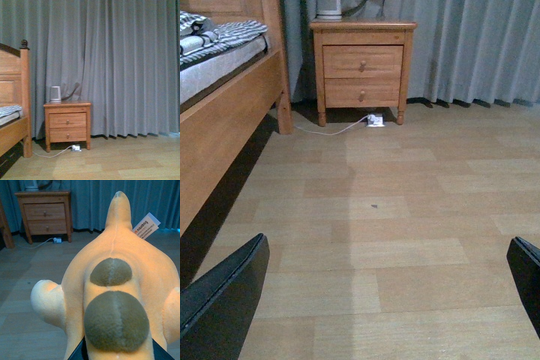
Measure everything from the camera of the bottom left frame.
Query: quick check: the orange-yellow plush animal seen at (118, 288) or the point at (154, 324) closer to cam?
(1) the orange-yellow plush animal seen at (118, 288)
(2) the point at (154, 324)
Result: 1
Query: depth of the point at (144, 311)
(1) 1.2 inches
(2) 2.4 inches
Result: 2
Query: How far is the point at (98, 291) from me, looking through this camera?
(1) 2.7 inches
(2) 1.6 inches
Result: 1
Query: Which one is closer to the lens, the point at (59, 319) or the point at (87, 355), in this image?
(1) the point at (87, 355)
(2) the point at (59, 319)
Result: 1
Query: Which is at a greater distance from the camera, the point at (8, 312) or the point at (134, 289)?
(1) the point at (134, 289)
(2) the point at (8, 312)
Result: 2
